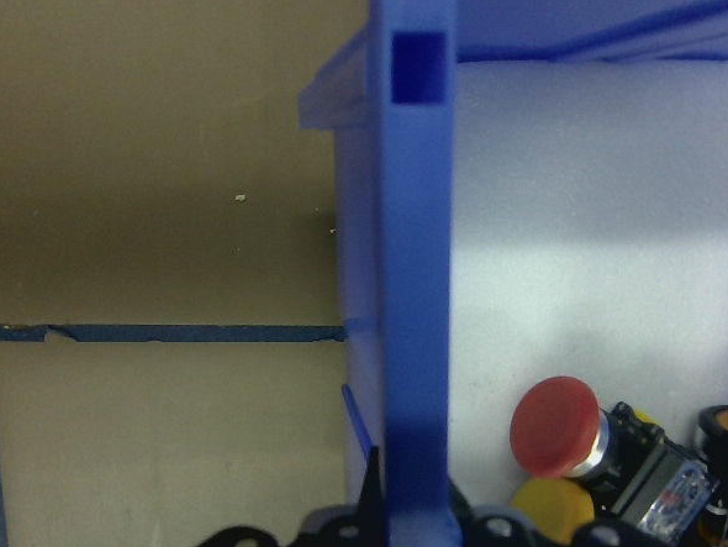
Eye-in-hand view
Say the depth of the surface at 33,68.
Looks like 26.7 cm.

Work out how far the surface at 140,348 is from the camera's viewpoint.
Maybe 30.9 cm.

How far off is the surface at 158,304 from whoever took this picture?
I'd estimate 30.5 cm.

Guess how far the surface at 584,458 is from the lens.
26.3 cm, roughly.

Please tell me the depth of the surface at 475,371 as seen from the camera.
Roughly 29.2 cm from the viewpoint.

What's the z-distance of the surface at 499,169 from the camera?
26.8 cm from the camera.

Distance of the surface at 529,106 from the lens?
I'd estimate 26.2 cm.

